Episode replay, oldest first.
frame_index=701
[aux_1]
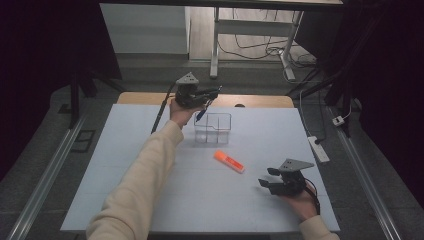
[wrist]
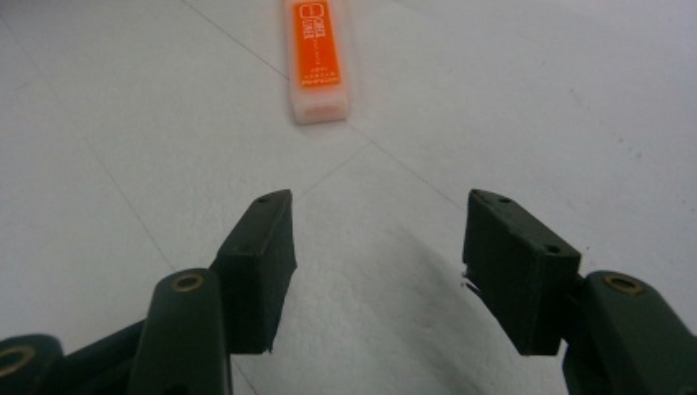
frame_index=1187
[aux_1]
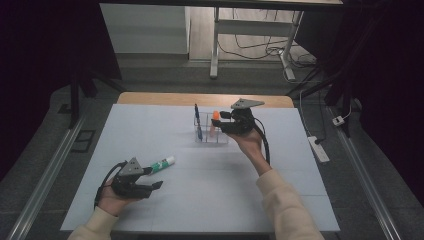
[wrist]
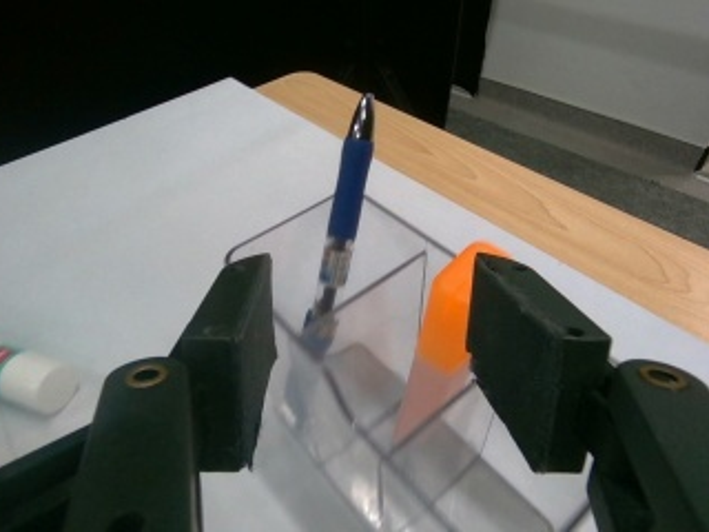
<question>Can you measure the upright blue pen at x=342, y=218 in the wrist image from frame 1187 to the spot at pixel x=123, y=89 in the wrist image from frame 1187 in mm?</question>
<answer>Close to 840 mm.</answer>
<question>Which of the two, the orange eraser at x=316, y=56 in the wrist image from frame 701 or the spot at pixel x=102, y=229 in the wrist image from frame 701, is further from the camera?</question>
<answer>Probably the orange eraser at x=316, y=56 in the wrist image from frame 701.</answer>
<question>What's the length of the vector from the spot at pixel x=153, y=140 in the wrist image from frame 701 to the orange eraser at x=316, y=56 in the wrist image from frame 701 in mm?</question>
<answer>Roughly 84 mm.</answer>
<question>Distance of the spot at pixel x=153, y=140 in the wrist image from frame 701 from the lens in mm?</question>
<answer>Around 164 mm.</answer>
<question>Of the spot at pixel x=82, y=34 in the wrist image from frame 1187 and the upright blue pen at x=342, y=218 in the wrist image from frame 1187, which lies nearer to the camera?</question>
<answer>The upright blue pen at x=342, y=218 in the wrist image from frame 1187 sits closer.</answer>
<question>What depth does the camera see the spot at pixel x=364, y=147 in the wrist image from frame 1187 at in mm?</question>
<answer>I'd say 175 mm.</answer>
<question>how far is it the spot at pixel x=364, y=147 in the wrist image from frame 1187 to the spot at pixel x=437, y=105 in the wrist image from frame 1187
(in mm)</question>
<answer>Approximately 1261 mm.</answer>
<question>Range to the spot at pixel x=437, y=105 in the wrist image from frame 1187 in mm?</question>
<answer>Somewhere near 1349 mm.</answer>
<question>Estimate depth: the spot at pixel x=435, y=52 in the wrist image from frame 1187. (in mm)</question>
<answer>Somewhere near 1260 mm.</answer>
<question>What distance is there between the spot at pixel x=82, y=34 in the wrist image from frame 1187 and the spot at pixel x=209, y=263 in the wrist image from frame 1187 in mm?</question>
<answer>I'd say 673 mm.</answer>
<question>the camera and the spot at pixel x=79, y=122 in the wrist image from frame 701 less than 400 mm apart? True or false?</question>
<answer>true</answer>
